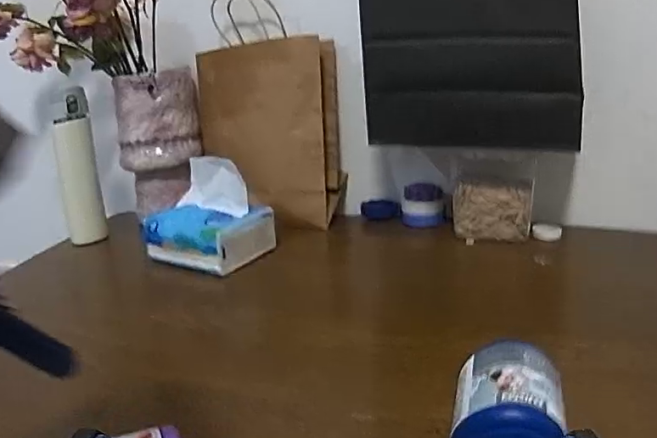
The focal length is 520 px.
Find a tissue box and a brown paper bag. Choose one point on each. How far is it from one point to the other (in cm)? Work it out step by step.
Tissue box: pixel (185, 236), depth ≈ 58.3 cm
Brown paper bag: pixel (266, 94), depth ≈ 69.2 cm
Gap in the image plane ≈ 22.1 cm
Depth gap = 69.2 − 58.3 = 10.9 cm
Total distance = √(gap in the image plane² + depth gap²) = √(22.1² + 10.9²) = 24.6 cm
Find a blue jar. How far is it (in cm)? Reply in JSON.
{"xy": [511, 408], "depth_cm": 24.1}
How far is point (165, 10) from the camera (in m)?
0.735
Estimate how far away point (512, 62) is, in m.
0.508
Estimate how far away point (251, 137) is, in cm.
72.0
